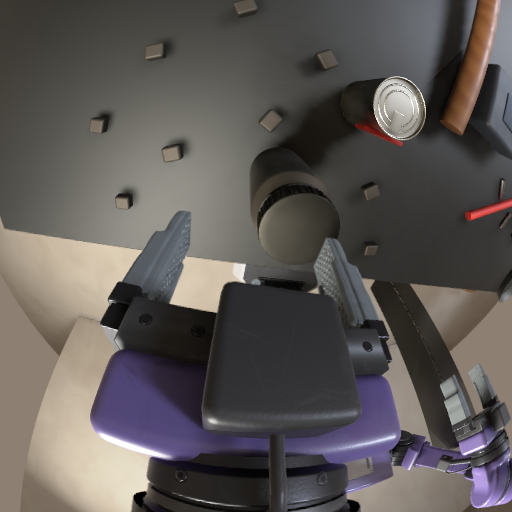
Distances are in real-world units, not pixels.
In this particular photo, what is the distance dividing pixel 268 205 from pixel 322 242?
0.176 ft

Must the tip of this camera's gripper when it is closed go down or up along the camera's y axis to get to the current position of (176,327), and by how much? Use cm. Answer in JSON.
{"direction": "down", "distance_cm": 3.3}

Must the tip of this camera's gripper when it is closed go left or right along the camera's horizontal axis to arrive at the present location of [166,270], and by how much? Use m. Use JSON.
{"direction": "left", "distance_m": 0.043}

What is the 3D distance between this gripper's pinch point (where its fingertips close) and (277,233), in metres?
0.019

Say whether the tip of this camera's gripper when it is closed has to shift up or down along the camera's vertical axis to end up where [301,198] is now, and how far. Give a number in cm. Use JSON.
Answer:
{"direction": "up", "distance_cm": 2.9}

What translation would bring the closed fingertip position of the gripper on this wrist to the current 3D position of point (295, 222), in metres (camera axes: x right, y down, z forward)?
(0.028, -0.014, 0.004)

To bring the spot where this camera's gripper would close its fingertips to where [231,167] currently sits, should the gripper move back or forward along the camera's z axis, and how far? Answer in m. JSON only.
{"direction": "forward", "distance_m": 0.131}

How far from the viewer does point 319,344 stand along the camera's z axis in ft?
0.148

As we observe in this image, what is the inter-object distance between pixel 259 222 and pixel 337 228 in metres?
0.061

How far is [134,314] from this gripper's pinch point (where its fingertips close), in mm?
106

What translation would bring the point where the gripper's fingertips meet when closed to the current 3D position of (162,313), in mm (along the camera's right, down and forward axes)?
(-32, 30, -90)

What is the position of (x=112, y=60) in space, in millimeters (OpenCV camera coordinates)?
(-194, -264, 175)

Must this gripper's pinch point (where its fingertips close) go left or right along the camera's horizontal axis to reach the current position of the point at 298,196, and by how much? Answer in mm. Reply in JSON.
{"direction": "right", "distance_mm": 29}

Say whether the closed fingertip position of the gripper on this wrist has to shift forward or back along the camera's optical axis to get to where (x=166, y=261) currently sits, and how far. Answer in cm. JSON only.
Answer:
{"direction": "back", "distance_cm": 5.5}

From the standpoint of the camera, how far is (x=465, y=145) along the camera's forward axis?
244mm

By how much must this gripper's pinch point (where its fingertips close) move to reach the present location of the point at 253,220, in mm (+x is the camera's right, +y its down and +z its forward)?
(-3, -21, 41)

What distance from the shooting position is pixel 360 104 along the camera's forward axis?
0.187 meters

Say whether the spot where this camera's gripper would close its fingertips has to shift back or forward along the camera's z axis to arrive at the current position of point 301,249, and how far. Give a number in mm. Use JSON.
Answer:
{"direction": "forward", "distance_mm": 19}

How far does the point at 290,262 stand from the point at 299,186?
63 mm

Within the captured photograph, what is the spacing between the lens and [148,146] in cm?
26.1
